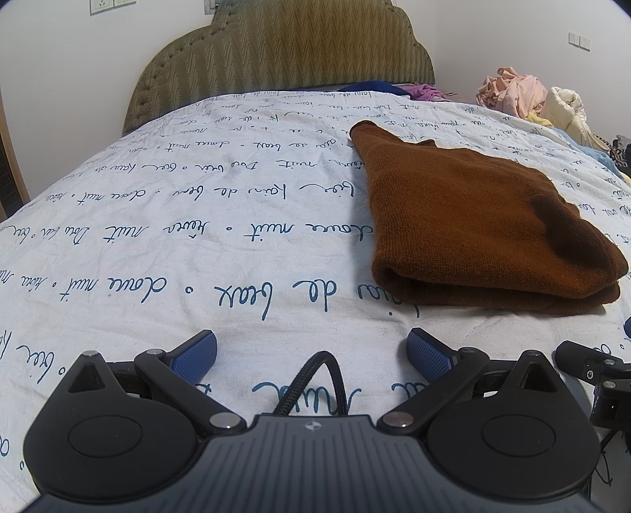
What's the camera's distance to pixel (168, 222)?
22.5 cm
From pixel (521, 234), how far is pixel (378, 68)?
169.9 cm
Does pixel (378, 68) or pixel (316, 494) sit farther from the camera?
Pixel (378, 68)
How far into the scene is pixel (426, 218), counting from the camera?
15.9 cm
